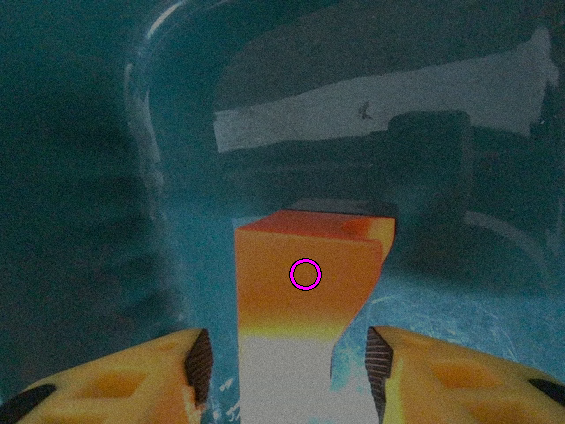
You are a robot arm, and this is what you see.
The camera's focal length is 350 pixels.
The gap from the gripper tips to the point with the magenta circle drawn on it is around 2.3 cm.
